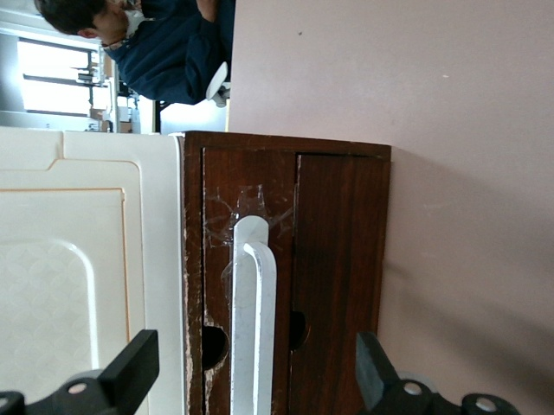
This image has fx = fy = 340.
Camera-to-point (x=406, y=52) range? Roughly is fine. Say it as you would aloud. thirty-two centimetres
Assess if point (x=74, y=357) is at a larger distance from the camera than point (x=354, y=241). nope
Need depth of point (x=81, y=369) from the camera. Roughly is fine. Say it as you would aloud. twenty-four centimetres
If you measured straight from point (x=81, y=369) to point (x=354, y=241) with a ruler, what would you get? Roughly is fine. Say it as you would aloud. twenty-five centimetres
